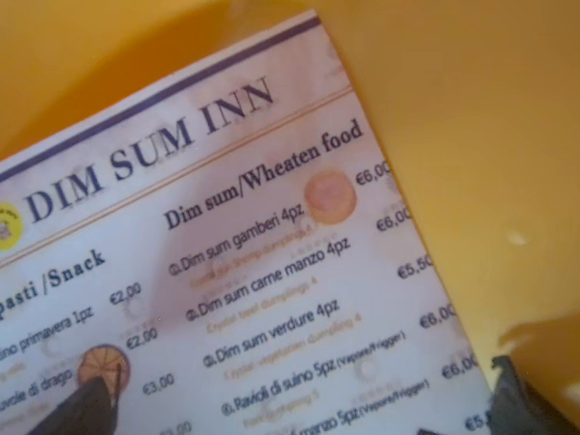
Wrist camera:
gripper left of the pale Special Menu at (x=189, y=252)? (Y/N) N.
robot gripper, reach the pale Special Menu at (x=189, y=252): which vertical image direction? Up.
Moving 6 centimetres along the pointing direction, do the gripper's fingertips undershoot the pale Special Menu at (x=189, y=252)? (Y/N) N.
